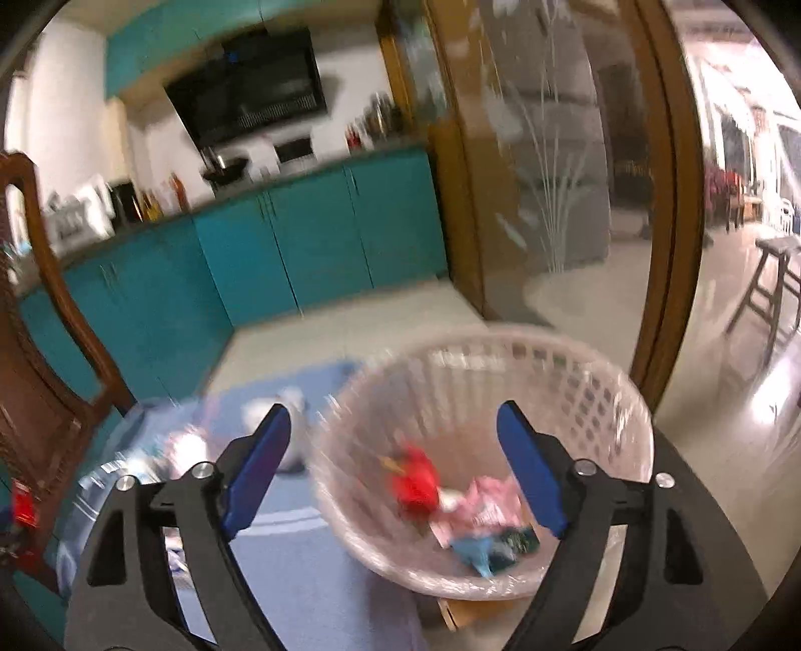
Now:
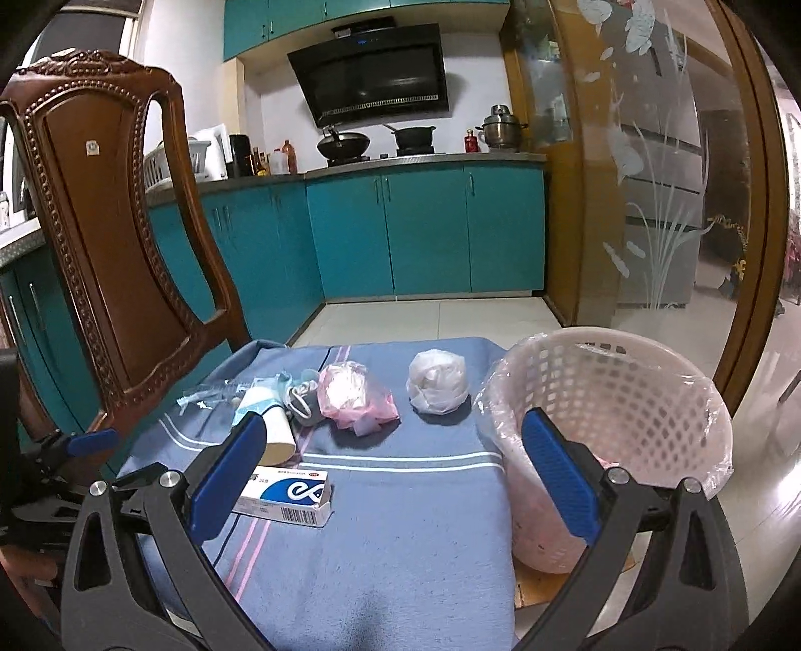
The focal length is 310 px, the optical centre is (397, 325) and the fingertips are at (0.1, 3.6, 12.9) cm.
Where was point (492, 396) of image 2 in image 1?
[317, 451]
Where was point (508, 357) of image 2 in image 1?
[342, 395]
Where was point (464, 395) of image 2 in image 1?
[303, 445]
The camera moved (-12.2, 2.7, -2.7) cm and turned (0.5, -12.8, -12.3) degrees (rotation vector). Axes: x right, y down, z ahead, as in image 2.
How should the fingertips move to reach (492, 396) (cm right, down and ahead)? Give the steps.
Same point in image 1: (317, 451)
Lens distortion: too large to triangulate
Depth by eye ≈ 26.9 cm
Right of the camera ≈ 8.8 cm
Down from the camera ≈ 6.6 cm
Offset = (right, down, depth) - fingertips = (8.8, 6.6, 26.9) - (0.1, 3.6, 12.9) = (8.7, 3.0, 14.0) cm
If I closed now, would that point be between the fingertips? no
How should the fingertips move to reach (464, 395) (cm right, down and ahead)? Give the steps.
Same point in image 1: (303, 445)
Lens distortion: too large to triangulate
Depth by eye ≈ 30.8 cm
Right of the camera ≈ 6.9 cm
Down from the camera ≈ 7.3 cm
Offset = (right, down, depth) - fingertips = (6.9, 7.3, 30.8) - (0.1, 3.6, 12.9) = (6.8, 3.7, 17.9) cm
If I closed now, would that point be between the fingertips? no
